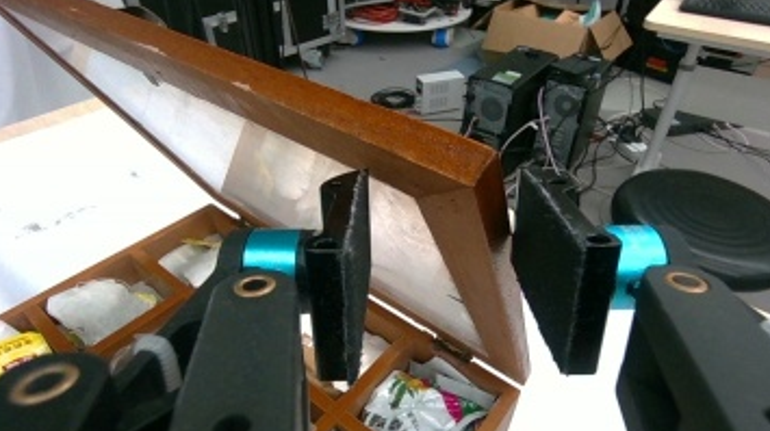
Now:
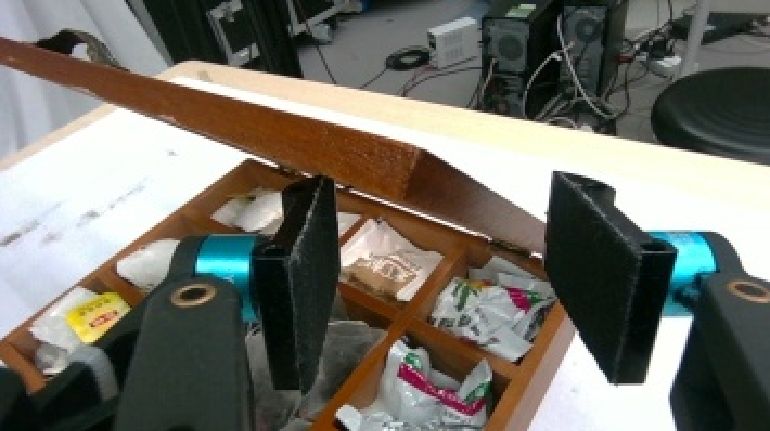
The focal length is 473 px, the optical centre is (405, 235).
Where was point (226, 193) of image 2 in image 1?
[181, 238]
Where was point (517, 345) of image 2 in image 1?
out of view
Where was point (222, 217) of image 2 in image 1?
[169, 264]
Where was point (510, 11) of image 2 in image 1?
[496, 75]
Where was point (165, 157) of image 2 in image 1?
[127, 177]
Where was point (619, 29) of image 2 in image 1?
[594, 109]
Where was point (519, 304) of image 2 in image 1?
[452, 412]
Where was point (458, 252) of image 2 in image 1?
[403, 343]
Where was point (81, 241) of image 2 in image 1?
[16, 256]
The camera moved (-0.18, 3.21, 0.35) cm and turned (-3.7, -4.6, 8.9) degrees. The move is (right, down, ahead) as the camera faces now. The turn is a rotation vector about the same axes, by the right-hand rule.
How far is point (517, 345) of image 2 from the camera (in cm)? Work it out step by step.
Match in image 1: out of view, so can't triangulate
Depth ≈ 21.0 cm
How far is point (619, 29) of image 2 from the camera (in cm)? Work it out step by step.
Match in image 1: (594, 109)
Lens distortion: small
Without the rotation = (594, 109) rotated by (3.7, 4.6, -8.9) degrees = (618, 38)
Parallax in y = 38 - 29 = 9 px, too small to triangulate
Depth ≈ 161.6 cm
